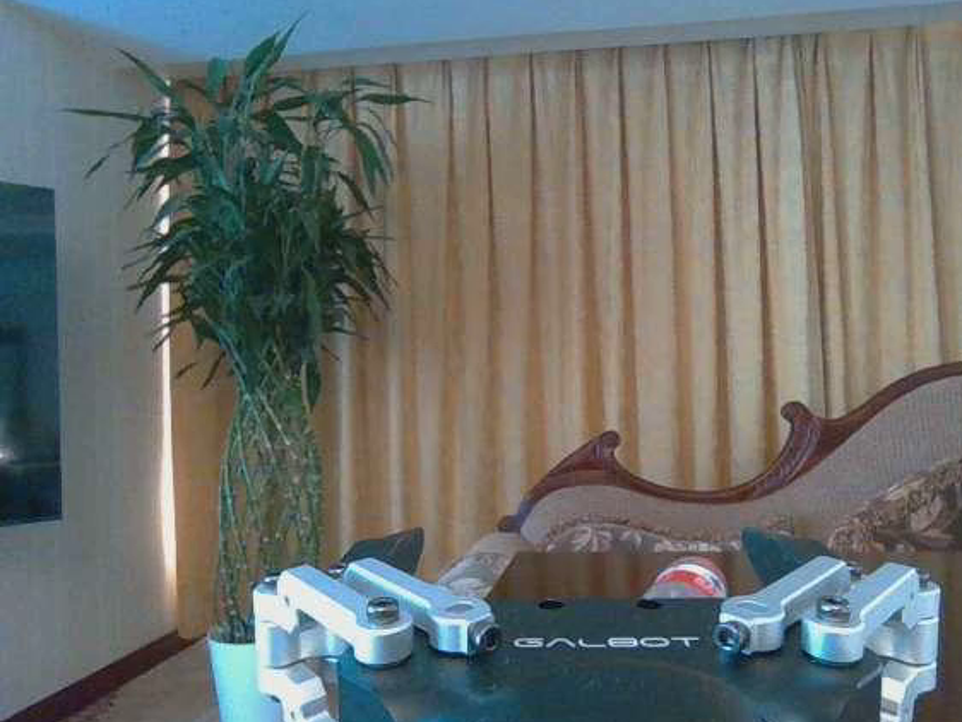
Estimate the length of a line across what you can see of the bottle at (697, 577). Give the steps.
Real span ~ 5.8 cm
Endpoints: (656, 577), (724, 577)
Span in pixels = 724 - 656 = 68 px
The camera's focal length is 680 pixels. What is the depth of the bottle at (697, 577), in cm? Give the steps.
Distance = focal length * real span / span in pixels = 680 * 5.8 / 68 = 58.0 cm
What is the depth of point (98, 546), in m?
2.35
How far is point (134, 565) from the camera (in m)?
2.52
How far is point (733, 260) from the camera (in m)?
2.51
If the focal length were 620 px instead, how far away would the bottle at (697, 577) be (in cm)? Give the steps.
Distance = focal length * real span / span in pixels = 620 * 5.8 / 68 = 52.9 cm
